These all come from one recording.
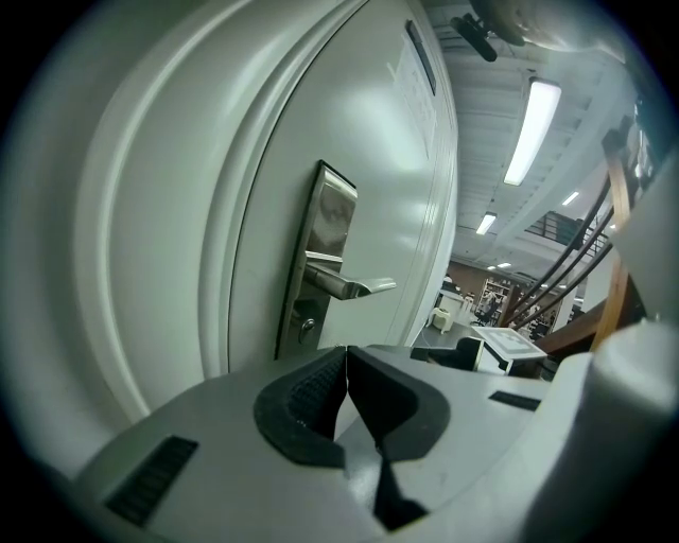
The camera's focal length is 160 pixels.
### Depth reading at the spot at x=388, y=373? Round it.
around 0.07 m

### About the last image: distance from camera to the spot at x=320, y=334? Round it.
around 0.23 m

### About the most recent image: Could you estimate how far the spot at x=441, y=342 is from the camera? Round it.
around 2.31 m

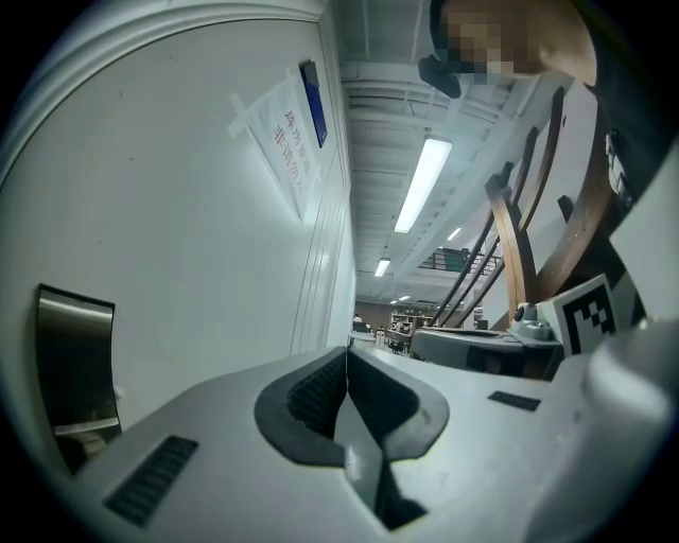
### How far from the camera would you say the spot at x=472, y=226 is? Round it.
around 2.39 m

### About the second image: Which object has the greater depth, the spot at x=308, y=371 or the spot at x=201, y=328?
the spot at x=201, y=328

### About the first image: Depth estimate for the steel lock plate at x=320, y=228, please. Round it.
around 0.17 m

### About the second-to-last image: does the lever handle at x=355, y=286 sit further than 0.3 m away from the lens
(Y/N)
N

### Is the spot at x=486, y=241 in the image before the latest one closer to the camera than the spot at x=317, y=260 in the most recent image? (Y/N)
N

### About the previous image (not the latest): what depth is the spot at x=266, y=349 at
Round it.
around 0.17 m

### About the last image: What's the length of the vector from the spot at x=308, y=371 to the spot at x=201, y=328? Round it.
around 0.19 m

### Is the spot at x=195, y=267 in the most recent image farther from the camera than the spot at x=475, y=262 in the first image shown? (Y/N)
N

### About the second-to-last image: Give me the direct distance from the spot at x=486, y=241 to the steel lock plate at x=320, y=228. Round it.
around 4.65 m

